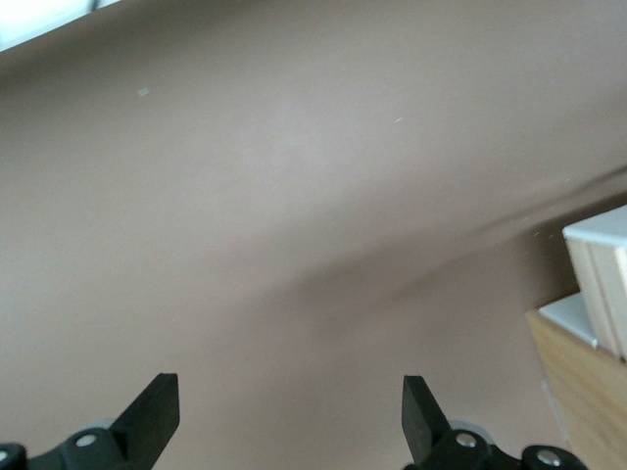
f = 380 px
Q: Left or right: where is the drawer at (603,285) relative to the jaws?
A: The side of the gripper that the drawer at (603,285) is on is the right.
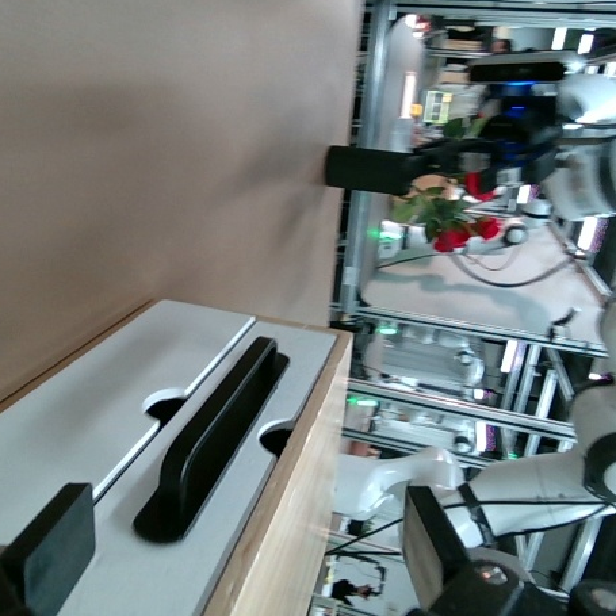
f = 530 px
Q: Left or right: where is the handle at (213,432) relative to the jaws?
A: The side of the gripper that the handle at (213,432) is on is the left.
